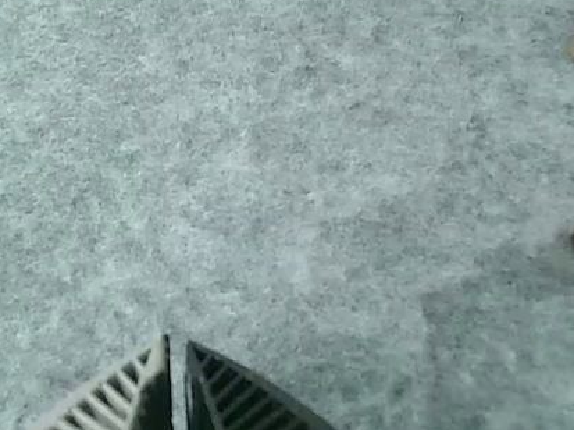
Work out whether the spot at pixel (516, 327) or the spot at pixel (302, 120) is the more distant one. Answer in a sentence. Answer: Between the spot at pixel (516, 327) and the spot at pixel (302, 120), the object deeper in the scene is the spot at pixel (302, 120).
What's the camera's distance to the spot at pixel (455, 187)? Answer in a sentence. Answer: Seen from the camera, the spot at pixel (455, 187) lies at a depth of 191mm.
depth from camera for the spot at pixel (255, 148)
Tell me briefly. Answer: The spot at pixel (255, 148) sits 198mm from the camera.
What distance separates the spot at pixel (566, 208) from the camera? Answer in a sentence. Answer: By my estimate, the spot at pixel (566, 208) is 187mm from the camera.
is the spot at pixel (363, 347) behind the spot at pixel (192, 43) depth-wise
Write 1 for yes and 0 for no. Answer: 0
